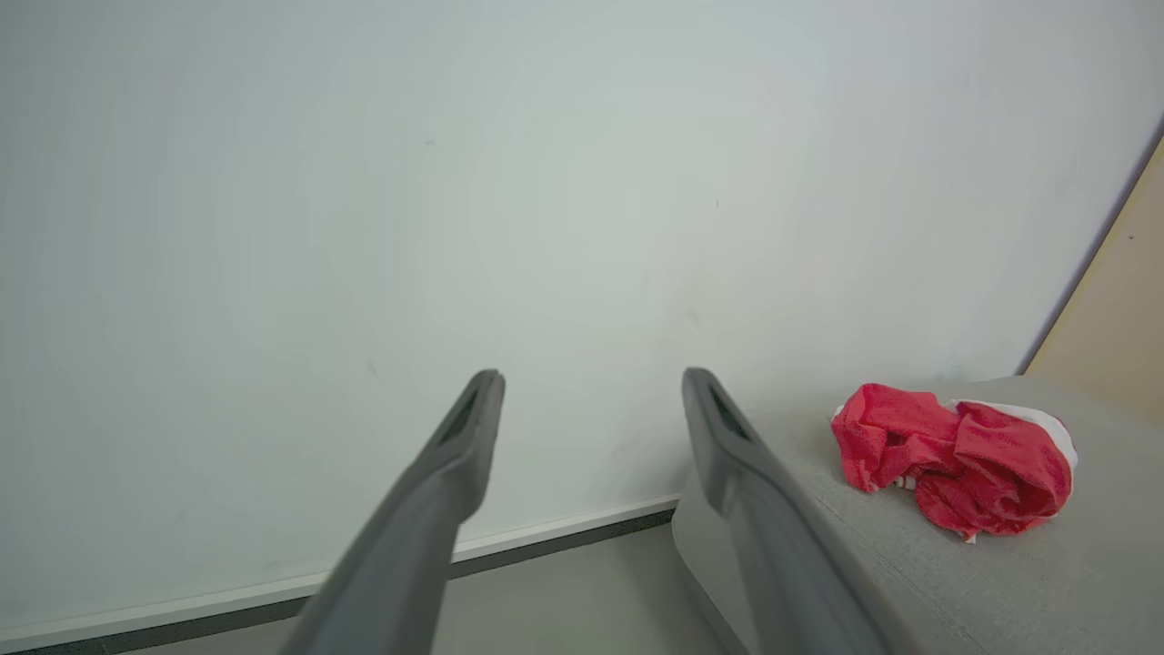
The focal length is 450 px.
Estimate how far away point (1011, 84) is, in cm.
71.6
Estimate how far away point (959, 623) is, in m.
0.39
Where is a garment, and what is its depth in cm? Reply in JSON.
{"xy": [984, 458], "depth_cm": 42.2}
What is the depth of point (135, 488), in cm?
43.6
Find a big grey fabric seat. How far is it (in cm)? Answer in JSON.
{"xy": [1052, 589], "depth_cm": 39.3}
